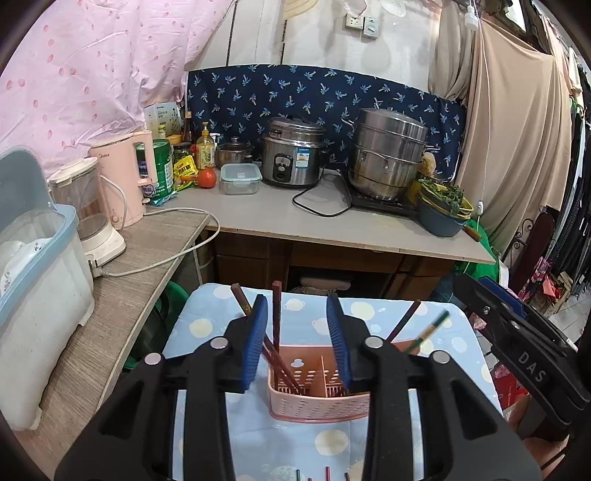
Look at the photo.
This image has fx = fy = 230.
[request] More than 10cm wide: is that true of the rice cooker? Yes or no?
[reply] Yes.
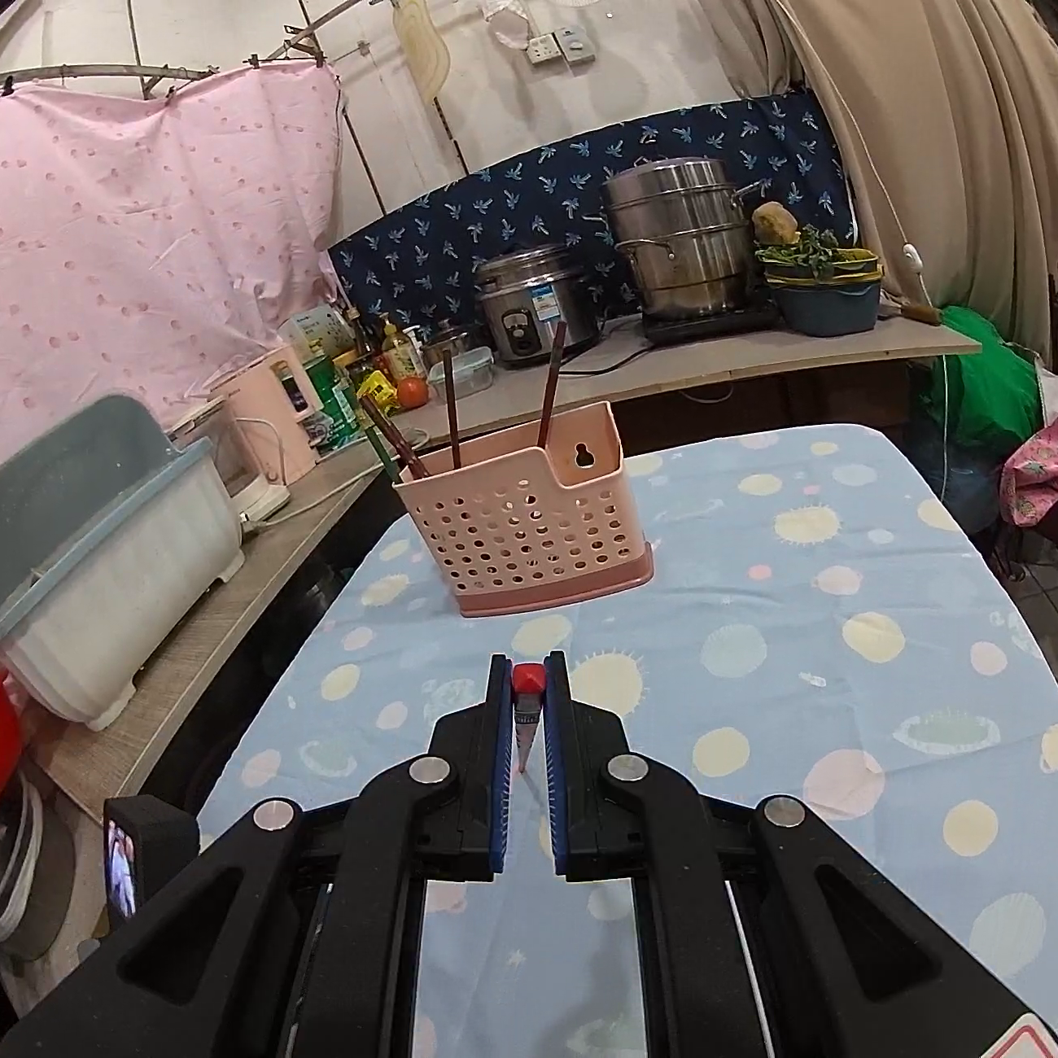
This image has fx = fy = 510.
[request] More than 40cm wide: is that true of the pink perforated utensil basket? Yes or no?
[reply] No.
